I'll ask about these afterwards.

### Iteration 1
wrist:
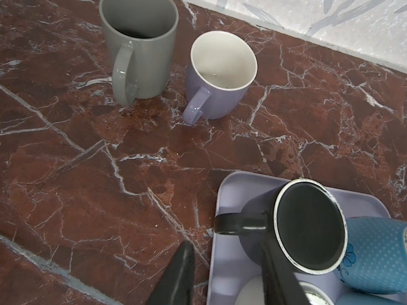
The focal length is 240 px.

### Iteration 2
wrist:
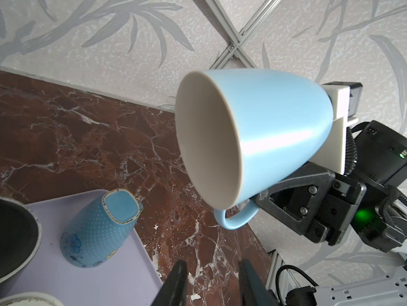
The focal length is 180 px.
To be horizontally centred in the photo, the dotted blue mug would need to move right.
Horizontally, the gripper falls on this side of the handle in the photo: left
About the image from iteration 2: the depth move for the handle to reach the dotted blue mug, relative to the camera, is farther
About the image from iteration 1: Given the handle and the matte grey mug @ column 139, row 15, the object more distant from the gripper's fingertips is the matte grey mug.
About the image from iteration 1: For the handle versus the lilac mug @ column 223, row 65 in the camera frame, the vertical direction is down.
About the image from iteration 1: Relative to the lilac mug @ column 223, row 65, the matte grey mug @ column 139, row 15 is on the left in the image.
